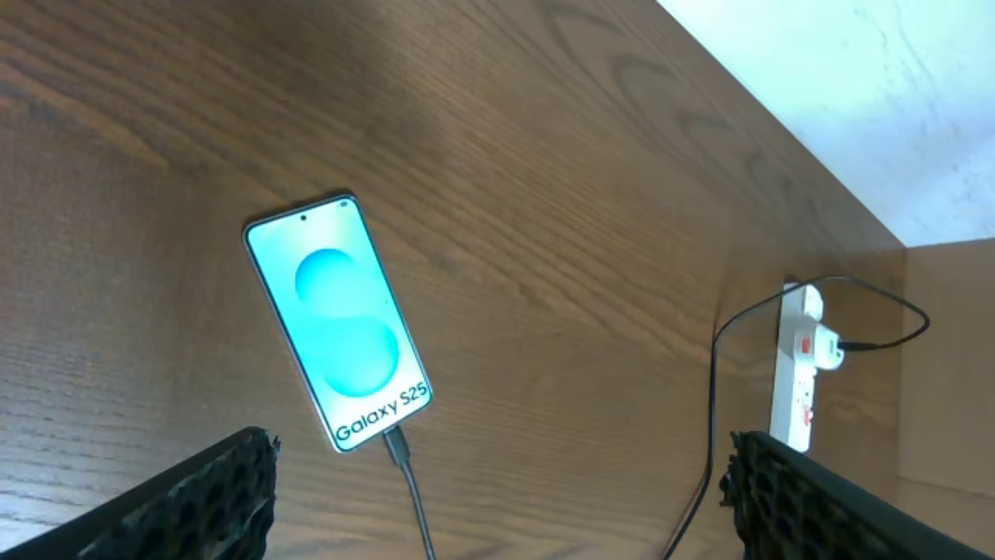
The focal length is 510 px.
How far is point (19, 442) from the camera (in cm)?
22.5
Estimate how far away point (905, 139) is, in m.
0.656
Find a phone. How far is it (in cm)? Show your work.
Position in the image: (313, 251)
Endpoints: (296, 210), (384, 430)
Size in pixels = sqrt((384 - 296)**2 + (430 - 210)**2) = 237 px
True size ~ 14.3 cm
Depth = focal length * true size / size in pixels = 510 * 14.3 / 237 = 30.8 cm
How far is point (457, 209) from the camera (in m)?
0.367
